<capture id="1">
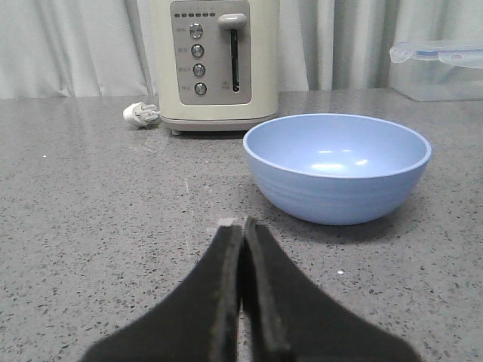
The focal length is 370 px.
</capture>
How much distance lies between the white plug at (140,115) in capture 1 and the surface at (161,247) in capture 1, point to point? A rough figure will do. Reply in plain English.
roughly 27 cm
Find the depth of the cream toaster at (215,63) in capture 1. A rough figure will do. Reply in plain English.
41 cm or so.
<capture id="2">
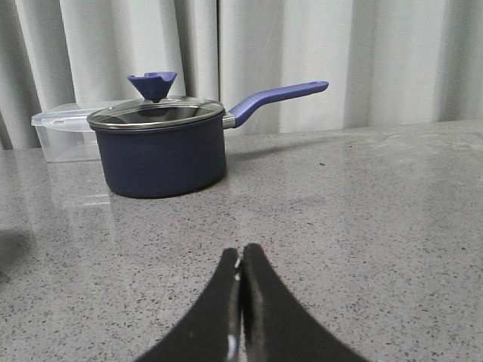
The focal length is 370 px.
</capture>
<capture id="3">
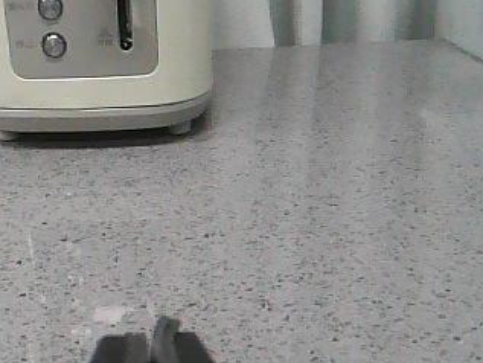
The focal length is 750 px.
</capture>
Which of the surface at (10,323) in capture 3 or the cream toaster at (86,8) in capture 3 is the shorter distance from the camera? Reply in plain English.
The surface at (10,323) in capture 3 is closest.
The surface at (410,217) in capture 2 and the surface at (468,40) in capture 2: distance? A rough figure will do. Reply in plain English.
About 48 cm apart.
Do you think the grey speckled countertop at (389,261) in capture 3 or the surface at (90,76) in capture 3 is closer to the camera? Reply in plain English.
I'd say the grey speckled countertop at (389,261) in capture 3.
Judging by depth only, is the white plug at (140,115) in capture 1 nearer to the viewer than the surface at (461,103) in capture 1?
Yes.
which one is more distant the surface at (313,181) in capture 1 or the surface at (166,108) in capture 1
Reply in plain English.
Looks like the surface at (166,108) in capture 1.
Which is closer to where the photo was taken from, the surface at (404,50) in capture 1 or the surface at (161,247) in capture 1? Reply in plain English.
The surface at (161,247) in capture 1, I think.
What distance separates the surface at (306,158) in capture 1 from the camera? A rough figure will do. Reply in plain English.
Roughly 34 cm from the viewpoint.
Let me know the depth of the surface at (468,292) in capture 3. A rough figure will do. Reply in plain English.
Approximately 30 cm.
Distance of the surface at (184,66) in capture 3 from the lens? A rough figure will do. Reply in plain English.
Estimated at 43 cm.
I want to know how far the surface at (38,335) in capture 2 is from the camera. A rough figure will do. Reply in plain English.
Maybe 24 cm.
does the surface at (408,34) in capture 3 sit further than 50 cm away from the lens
Yes.
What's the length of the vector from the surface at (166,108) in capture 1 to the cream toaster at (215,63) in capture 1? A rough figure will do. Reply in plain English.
I get 8 cm.
